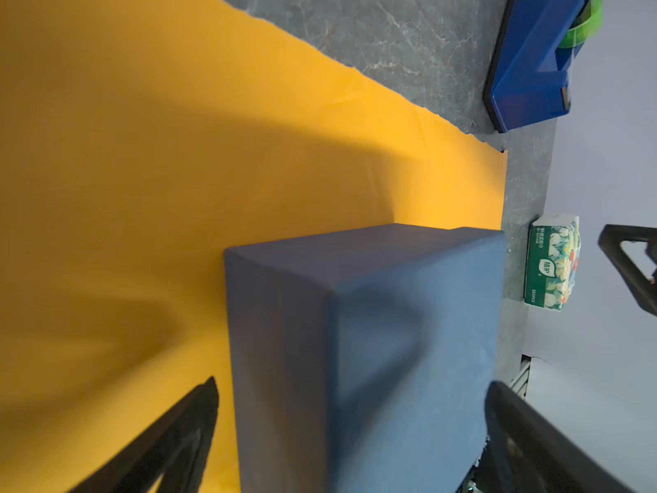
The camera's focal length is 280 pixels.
1. From the spot at pixel <625, 142>, how far is the paper at <116, 171>?
A: 728 mm
B: 373 mm
A
2. Find the distance between the spot at pixel <19, 398> and the camera.
A: 33 mm
B: 56 mm
C: 93 mm
D: 154 mm
C
3. which one is more distant the spot at pixel <607, 282> or the paper at <116, 171>
A: the paper at <116, 171>
B: the spot at pixel <607, 282>
B
4. What's the camera depth reading for the box at <413, 298>?
A: 21 mm
B: 95 mm
C: 44 mm
D: 204 mm
B
5. Camera-to-spot at pixel <400, 183> range?
A: 341 mm
B: 122 mm
C: 569 mm
D: 204 mm
D
6. The spot at pixel <326, 436> — depth?
A: 79 mm
B: 258 mm
C: 466 mm
D: 142 mm
A
7. Which is farther from the spot the photo was taken from, the spot at pixel <625, 142> or the spot at pixel <151, 440>?
A: the spot at pixel <625, 142>
B: the spot at pixel <151, 440>
A
8. Estimate the distance that separates the box at <413, 298> and the spot at pixel <607, 282>.
A: 995 mm
B: 644 mm
B
